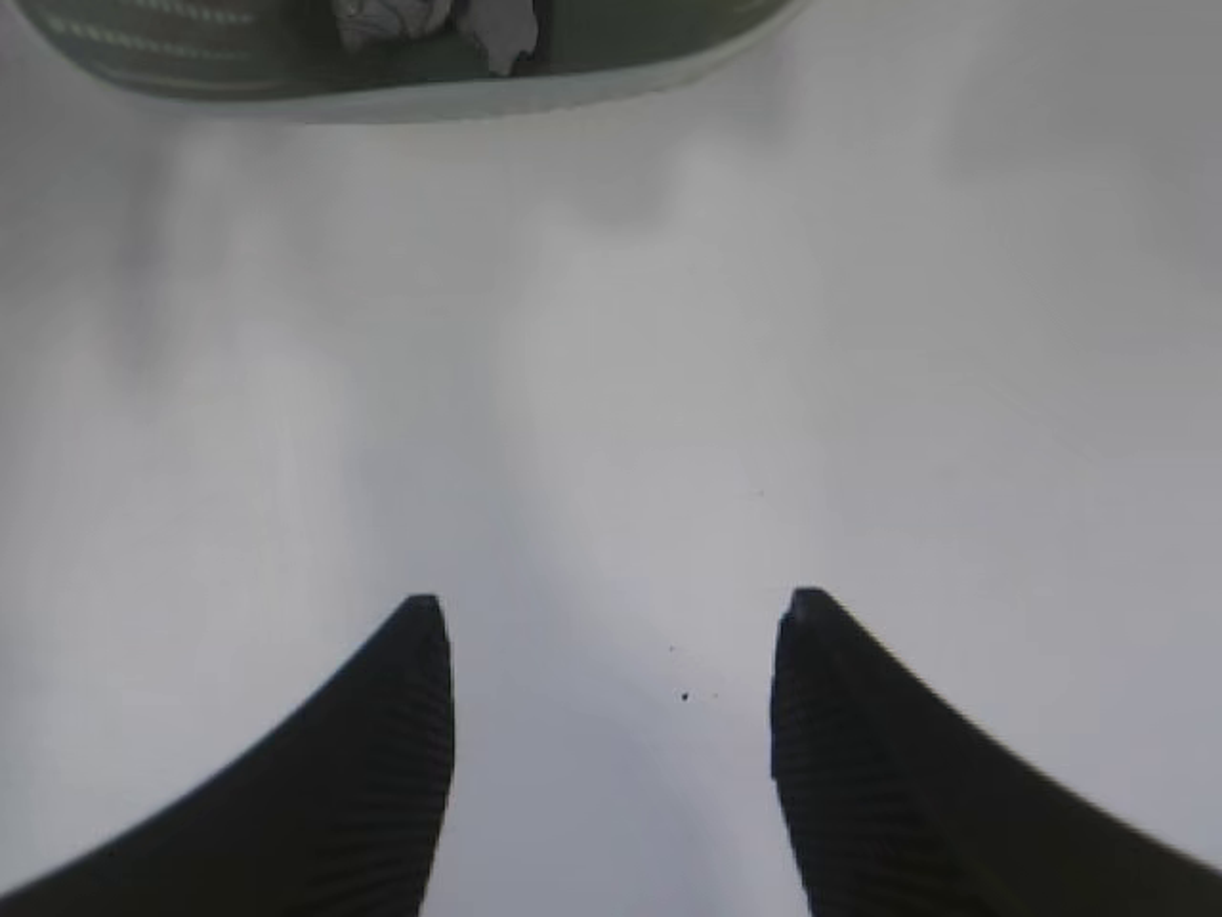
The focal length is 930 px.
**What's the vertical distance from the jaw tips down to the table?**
about 144 mm

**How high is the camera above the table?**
about 258 mm

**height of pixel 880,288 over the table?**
about 0 mm

